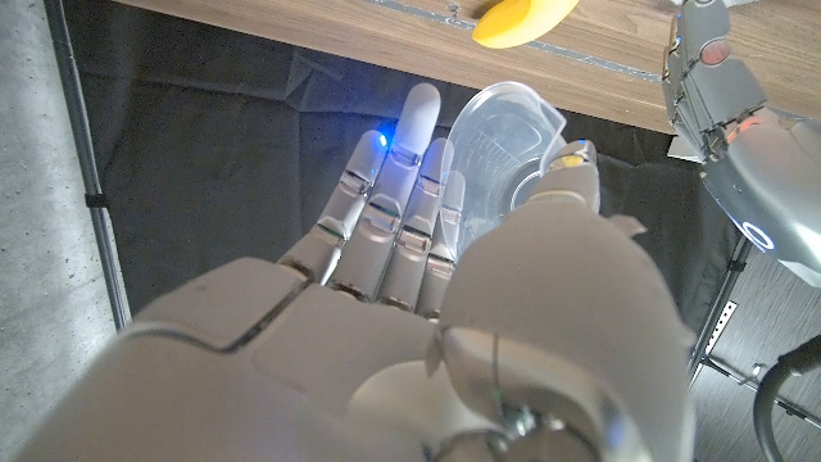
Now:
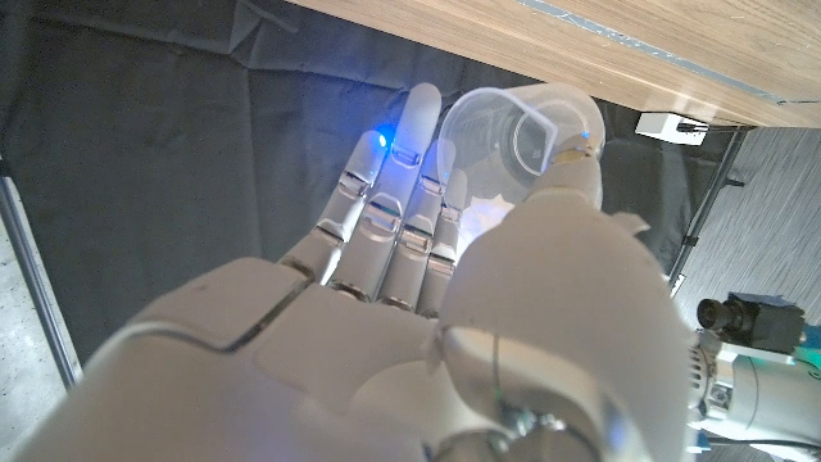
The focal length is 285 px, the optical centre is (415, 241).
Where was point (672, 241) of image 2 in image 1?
[717, 267]
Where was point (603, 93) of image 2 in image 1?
[630, 119]
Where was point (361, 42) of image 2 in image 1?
[397, 85]
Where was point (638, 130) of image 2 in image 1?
[670, 153]
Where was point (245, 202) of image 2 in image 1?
[291, 227]
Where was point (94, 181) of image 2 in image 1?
[169, 210]
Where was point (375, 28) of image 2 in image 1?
[409, 72]
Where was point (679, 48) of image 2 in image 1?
hidden
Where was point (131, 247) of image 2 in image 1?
[194, 266]
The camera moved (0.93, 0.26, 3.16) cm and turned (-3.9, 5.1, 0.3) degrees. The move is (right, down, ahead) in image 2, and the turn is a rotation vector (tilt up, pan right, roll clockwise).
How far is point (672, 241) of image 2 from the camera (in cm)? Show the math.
In image 1: (717, 267)
Lens distortion: small
Without the rotation = (717, 267) rotated by (3.9, -5.1, -0.3) degrees = (667, 245)
Disparity in x = 667 - 672 = -5 px, too small to triangulate
Estimated depth ≈ 82.4 cm
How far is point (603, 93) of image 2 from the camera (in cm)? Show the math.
In image 1: (630, 119)
Lens distortion: small, but non-square pixels can throw off triangulation
Estimated depth ≈ 60.3 cm
